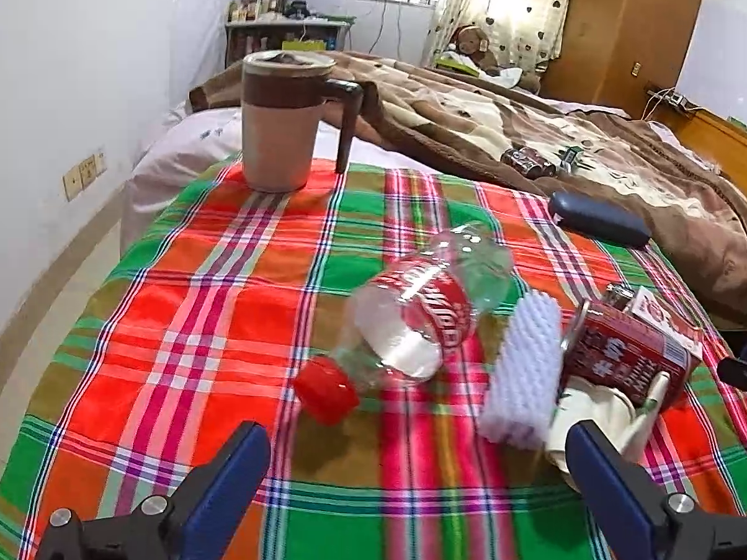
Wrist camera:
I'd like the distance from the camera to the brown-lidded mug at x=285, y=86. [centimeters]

27.1 centimeters.

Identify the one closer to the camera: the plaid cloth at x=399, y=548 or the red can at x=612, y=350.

The nearer one is the plaid cloth.

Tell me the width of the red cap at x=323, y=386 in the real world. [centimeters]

Looks like 2.8 centimeters.

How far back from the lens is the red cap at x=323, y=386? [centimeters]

15.9 centimeters, roughly.

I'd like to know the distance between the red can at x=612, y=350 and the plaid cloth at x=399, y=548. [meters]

The distance is about 0.162 meters.

